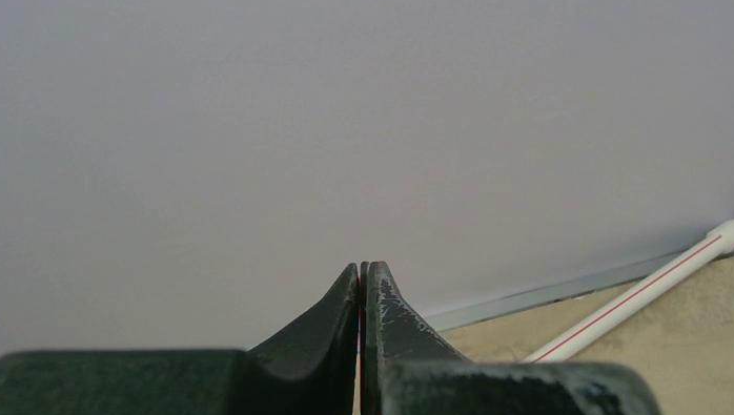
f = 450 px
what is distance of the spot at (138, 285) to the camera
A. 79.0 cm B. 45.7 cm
B

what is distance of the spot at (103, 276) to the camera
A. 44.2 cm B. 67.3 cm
A

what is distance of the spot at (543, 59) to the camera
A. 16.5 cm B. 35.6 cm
B

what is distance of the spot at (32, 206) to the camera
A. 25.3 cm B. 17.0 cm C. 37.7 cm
C

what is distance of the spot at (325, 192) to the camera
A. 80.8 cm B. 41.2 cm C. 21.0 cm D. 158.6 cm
B

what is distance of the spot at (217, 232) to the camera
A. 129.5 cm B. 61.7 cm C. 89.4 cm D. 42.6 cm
D

